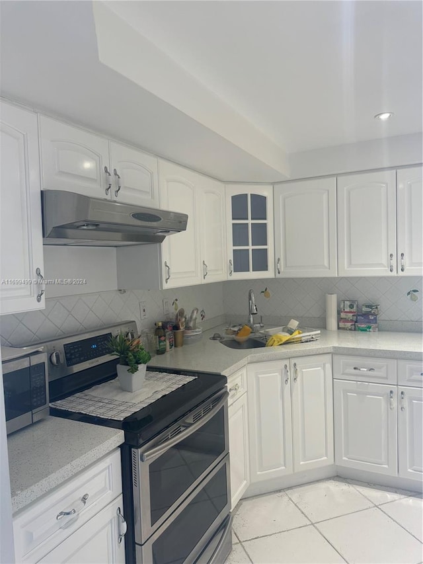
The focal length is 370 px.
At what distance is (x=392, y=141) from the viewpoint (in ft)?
8.50

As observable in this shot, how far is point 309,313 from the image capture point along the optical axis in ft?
10.6

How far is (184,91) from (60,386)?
1.41 metres

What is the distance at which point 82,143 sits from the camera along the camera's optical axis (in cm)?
162

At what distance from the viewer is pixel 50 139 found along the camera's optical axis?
1.48 metres

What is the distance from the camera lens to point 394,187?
262 centimetres

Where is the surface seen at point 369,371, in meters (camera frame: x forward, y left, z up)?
(2.47, -1.04, -0.59)

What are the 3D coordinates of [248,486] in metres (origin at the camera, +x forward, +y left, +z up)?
(2.46, -0.25, -1.35)

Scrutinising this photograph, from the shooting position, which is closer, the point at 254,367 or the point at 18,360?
the point at 18,360

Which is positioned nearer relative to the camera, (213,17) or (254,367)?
(213,17)

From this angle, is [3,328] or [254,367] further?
[254,367]

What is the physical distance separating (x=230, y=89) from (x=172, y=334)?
158cm

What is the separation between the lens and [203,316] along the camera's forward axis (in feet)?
10.4

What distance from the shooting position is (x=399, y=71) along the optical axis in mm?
1662

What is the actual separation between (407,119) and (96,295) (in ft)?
6.94

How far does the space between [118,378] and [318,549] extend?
4.62 ft

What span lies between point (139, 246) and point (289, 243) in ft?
4.28

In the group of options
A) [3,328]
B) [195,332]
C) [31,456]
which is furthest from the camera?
[195,332]

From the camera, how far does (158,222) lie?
1.80 metres

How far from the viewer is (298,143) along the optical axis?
2.62m

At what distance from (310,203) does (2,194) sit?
2176 millimetres

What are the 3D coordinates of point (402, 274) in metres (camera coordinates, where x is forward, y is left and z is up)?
(2.64, -1.35, 0.05)

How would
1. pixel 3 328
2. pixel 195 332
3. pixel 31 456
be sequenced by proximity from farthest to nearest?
pixel 195 332
pixel 3 328
pixel 31 456
